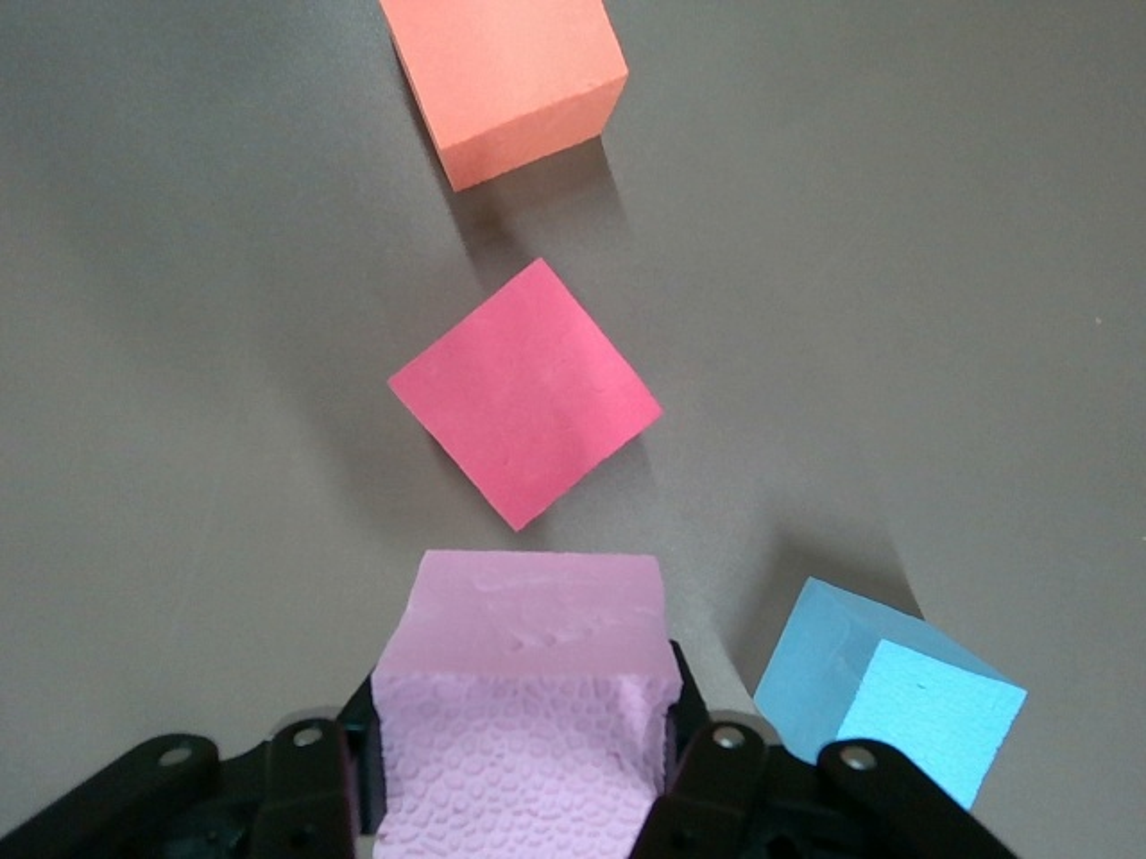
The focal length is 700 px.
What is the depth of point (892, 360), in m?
0.281
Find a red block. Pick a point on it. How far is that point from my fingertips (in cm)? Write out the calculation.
Where the fingertips would meet: at (535, 699), depth ≈ 16.4 cm
Red block: at (525, 391), depth ≈ 20.9 cm
Forward = object depth - fingertip depth = 20.9 - 16.4 = 4.5 cm
Right of the fingertips ≈ -0.6 cm
Down from the fingertips ≈ -7.6 cm
Total distance = √(forward² + right² + down²) = √(4.5² + (-0.6)² + (-7.6)²) = 8.9 cm
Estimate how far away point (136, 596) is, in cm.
26.5
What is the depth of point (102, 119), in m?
0.242
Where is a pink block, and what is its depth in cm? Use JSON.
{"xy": [530, 689], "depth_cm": 12.2}
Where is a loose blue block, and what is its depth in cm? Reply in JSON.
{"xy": [890, 689], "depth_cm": 23.4}
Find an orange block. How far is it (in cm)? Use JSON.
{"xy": [505, 81], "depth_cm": 19.8}
